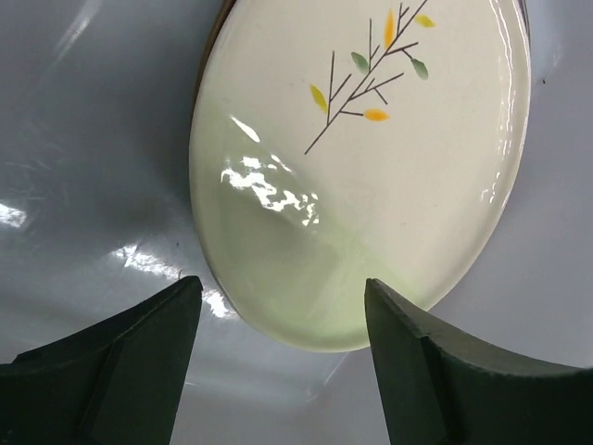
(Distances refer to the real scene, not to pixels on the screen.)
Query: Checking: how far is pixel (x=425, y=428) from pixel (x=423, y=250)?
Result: 15 centimetres
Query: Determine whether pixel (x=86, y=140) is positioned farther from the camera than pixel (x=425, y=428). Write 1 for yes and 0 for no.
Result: 1
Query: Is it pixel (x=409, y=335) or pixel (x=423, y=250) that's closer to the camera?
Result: pixel (x=409, y=335)
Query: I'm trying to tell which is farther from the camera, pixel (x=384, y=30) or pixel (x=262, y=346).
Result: pixel (x=262, y=346)
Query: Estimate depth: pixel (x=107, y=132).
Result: 14 centimetres
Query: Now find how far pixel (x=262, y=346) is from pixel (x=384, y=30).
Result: 19 centimetres
